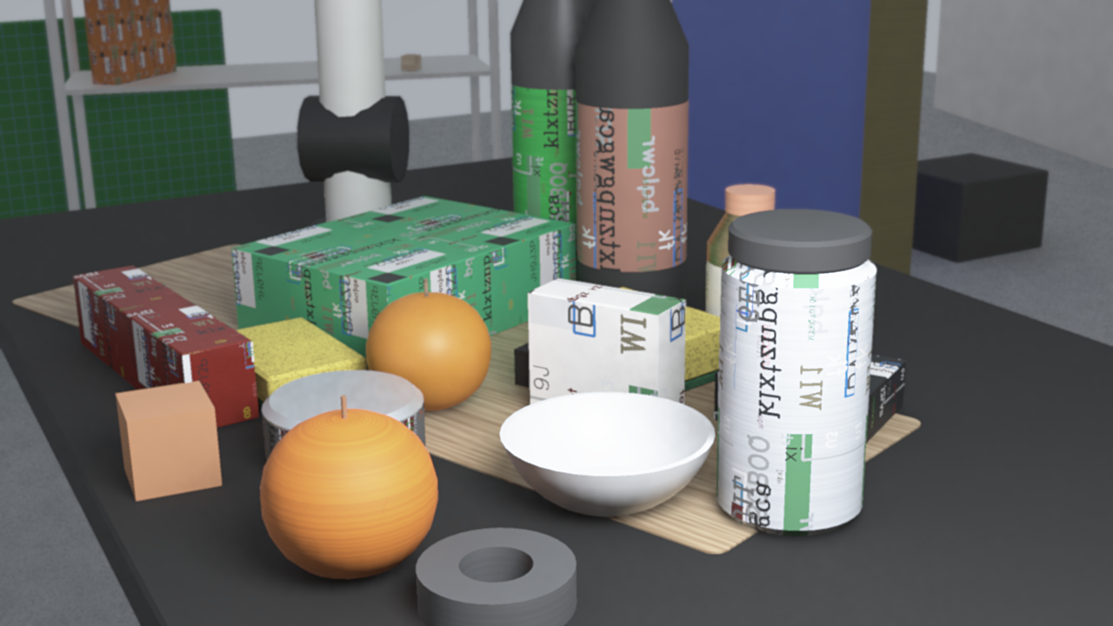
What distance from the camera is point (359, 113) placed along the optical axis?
41.20 inches

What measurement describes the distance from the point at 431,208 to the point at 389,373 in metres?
0.278

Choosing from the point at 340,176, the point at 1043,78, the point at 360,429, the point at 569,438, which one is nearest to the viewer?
the point at 360,429

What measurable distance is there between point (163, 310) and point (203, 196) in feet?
1.741

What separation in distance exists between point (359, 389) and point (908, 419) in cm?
30.8

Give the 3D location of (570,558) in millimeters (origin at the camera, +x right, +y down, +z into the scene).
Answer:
(6, 105, 602)

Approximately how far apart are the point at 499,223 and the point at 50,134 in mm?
2296

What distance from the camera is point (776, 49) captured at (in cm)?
342.8

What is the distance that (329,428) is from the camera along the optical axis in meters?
0.608

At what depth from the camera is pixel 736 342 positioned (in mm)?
640

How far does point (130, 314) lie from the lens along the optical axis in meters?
0.841

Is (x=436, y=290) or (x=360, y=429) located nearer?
(x=360, y=429)

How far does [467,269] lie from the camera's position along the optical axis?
2.981 ft

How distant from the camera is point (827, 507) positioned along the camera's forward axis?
2.129 feet

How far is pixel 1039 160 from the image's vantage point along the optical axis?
4748mm

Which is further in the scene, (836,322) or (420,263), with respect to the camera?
(420,263)

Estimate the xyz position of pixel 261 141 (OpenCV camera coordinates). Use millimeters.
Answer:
(-1112, -647, 5279)
